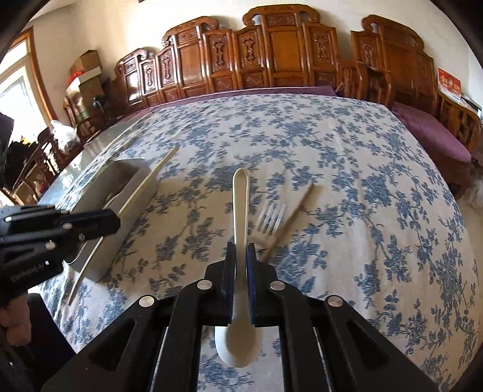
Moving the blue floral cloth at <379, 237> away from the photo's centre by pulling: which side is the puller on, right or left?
right
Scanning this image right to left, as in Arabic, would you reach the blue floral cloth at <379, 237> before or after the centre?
before
